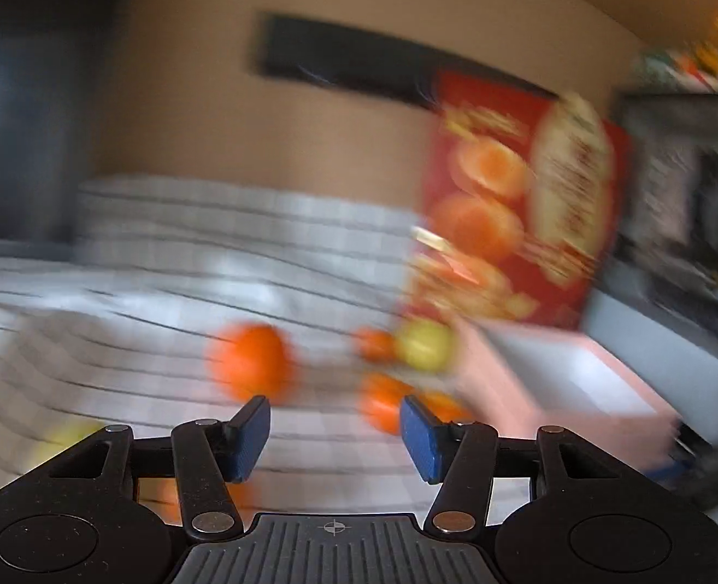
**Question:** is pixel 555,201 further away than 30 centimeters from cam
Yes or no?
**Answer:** Yes

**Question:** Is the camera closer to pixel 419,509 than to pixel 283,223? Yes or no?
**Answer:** Yes

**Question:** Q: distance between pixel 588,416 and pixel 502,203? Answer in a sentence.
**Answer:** Pixel 588,416 and pixel 502,203 sit about 26 centimeters from each other.

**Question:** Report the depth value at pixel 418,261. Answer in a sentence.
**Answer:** Pixel 418,261 is at a depth of 49 centimeters.

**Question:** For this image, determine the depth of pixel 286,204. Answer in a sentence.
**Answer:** Looking through the camera, pixel 286,204 is about 50 centimeters away.

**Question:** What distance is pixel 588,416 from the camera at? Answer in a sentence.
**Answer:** From the lens, pixel 588,416 is about 28 centimeters away.

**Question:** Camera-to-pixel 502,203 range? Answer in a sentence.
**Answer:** Measured from the camera, pixel 502,203 is 45 centimeters away.

